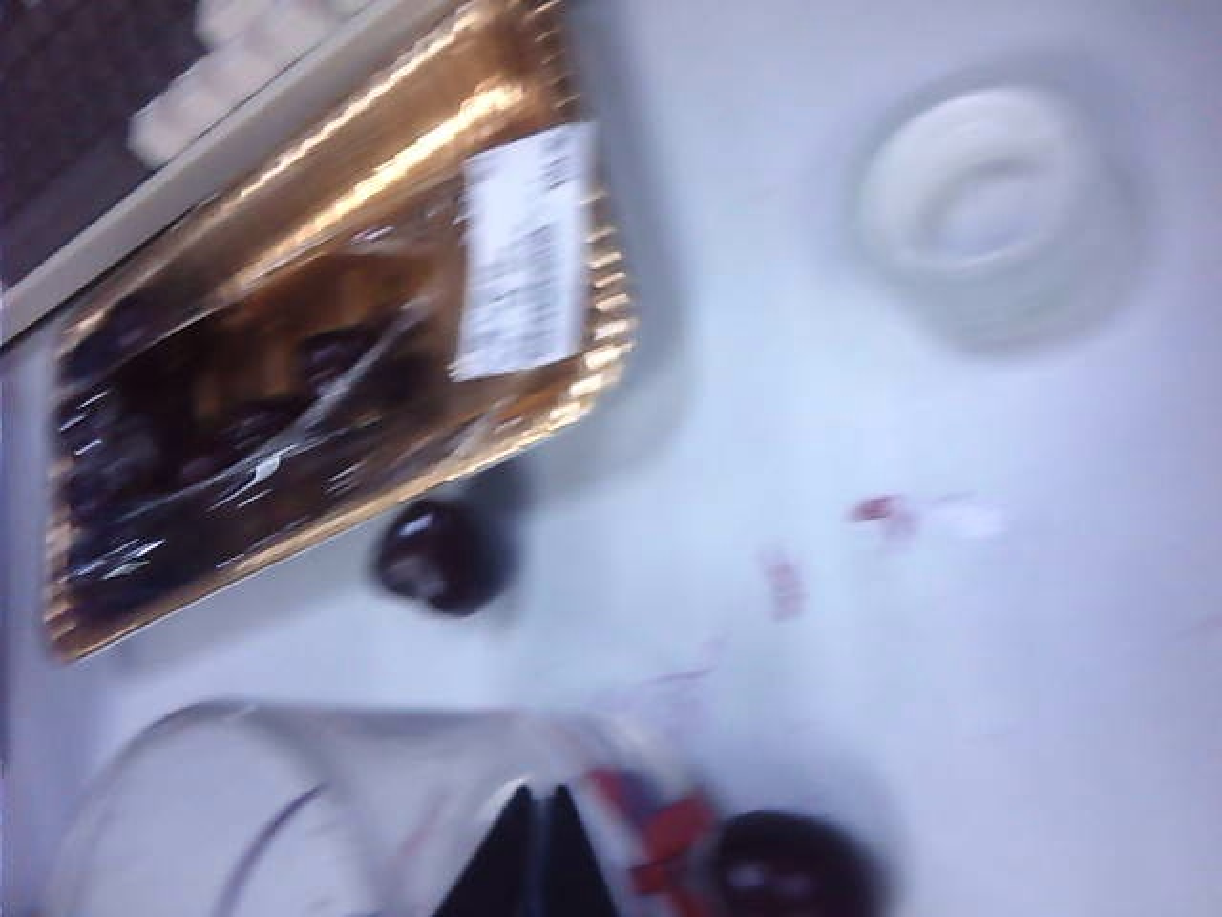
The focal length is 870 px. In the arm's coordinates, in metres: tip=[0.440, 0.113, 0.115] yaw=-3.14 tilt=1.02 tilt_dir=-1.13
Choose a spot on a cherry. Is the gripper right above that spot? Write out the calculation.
Cherry: at (793, 870)
Spot straight below the gripper: (836, 783)
Gap right in the picture ~ 0.000 m
Gap up in the picture ~ -0.013 m
Picture right, in the arm's axes = (cos(yaw), sin(yaw)) = (cos(-3.14), sin(-3.14)) = (-1.000, -0.002)
Picture up, in the arm's axes = (-sin(yaw), cos(yaw)) = (0.002, -1.000)
Move = gap right * picture right + gap up * picture up = 0.000 * (-1.000, -0.002) + (-0.013) * (0.002, -1.000) = (0.000, 0.013) m
Goal = tip + move = (0.440, 0.113) + (0.000, 0.013) = (0.440, 0.126) m
Length of the move = sqrt(0.000**2 + 0.013**2) = 0.013 m
Lined up (within 0.02 m)? 0.013 < 0.02, so yes
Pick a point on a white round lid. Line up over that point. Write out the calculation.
White round lid: at (993, 201)
Spot straight below the gripper: (836, 783)
Gap right in the picture ~ 0.041 m
Gap up in the picture ~ 0.106 m
Picture right, in the arm's axes = (cos(yaw), sin(yaw)) = (cos(-3.14), sin(-3.14)) = (-1.000, -0.002)
Picture up, in the arm's axes = (-sin(yaw), cos(yaw)) = (0.002, -1.000)
Move = gap right * picture right + gap up * picture up = 0.041 * (-1.000, -0.002) + 0.106 * (0.002, -1.000) = (-0.041, -0.106) m
Goal = tip + move = (0.440, 0.113) + (-0.041, -0.106) = (0.399, 0.007) m
Length of the move = sqrt((-0.041)**2 + (-0.106)**2) = 0.114 m
Lined up before the move (within 0.02 m)? 0.114 >= 0.02, so no
